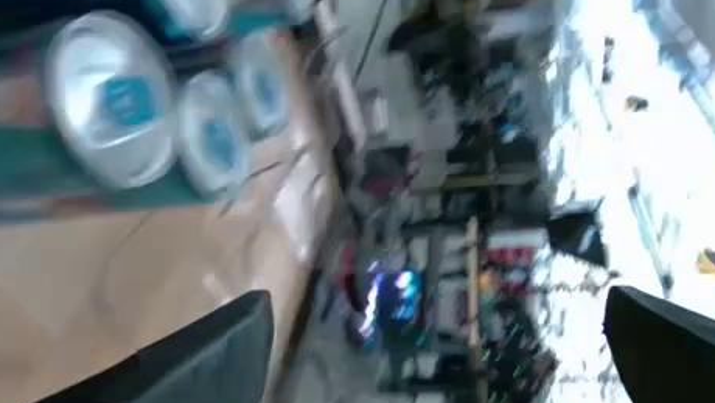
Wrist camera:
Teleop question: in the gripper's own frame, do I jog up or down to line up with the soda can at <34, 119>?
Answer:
up
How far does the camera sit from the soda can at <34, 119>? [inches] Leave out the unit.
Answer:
5.3
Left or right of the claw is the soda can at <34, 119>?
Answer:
left
